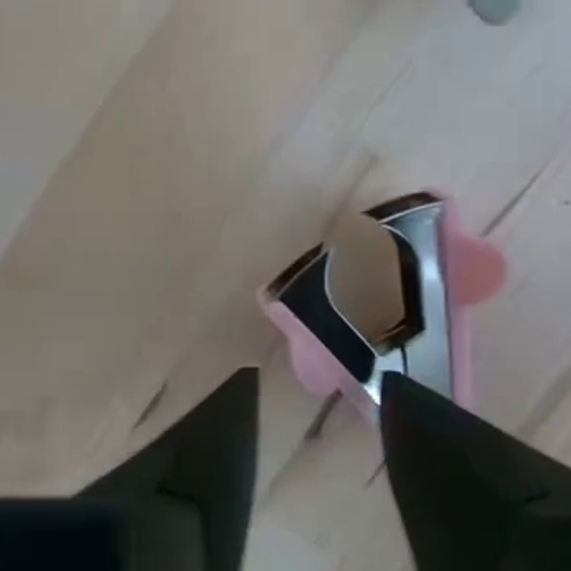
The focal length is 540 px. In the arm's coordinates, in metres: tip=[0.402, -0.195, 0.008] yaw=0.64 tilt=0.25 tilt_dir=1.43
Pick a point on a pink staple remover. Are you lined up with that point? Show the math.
Pink staple remover: pixel (454, 266)
Going straight down, the gripper lands at: (308, 375)
Gap right in the image: about 0.029 m
Gap up in the image: about 0.024 m
Image right, in the arm's axes = (cos(yaw), sin(yaw)) = (cos(0.64), sin(0.64)) = (0.802, 0.597)
Image up, in the arm's axes = (-sin(yaw), cos(yaw)) = (-0.597, 0.802)
Move = gap right * image right + gap up * image up = 0.029 * (0.802, 0.597) + 0.024 * (-0.597, 0.802) = (0.009, 0.037) m
Target = tip + move = (0.402, -0.195) + (0.009, 0.037) = (0.411, -0.158) m
Length of the move = sqrt(0.009^2 + 0.037^2) = 0.038 m
Lined up (within 0.02 m)? 0.038 >= 0.02, so no
